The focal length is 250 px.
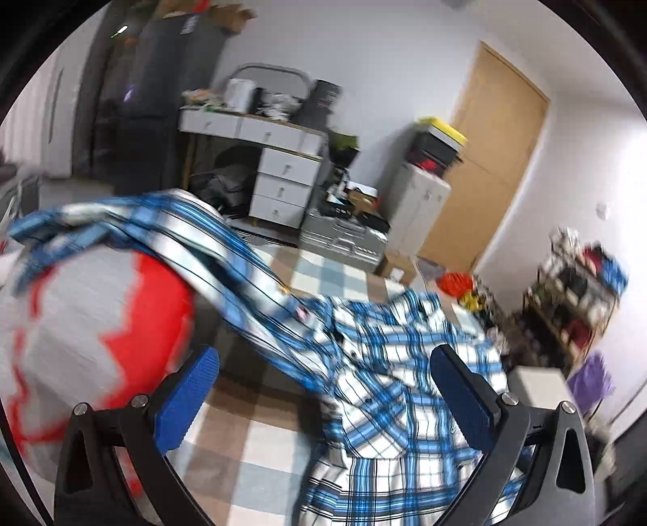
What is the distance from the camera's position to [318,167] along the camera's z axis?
51.70 inches

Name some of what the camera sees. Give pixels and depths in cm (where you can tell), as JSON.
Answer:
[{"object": "red-and-grey cloth", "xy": [101, 324]}, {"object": "checked tabletop", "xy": [259, 453], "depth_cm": 23.7}]

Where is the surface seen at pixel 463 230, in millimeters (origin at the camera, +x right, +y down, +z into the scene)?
(1239, -395, 1941)

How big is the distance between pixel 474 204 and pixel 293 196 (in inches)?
60.26

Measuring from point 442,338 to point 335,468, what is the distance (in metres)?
0.375

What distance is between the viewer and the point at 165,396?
0.064m

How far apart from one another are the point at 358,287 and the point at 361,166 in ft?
4.567

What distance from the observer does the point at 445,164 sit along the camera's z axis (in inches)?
52.56

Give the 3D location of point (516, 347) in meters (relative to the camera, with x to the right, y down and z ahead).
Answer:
(1.284, 0.478, 1.249)

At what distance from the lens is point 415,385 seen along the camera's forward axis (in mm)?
395

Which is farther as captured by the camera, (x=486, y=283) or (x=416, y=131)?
(x=486, y=283)

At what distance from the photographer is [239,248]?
0.727 ft

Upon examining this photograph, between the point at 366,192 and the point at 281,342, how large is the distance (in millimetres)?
1421

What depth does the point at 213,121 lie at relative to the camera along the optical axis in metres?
1.097

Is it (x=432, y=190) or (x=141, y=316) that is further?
(x=432, y=190)

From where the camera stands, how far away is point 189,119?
3.530 ft

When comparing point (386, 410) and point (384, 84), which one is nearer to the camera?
point (386, 410)

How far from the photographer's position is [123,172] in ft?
3.928
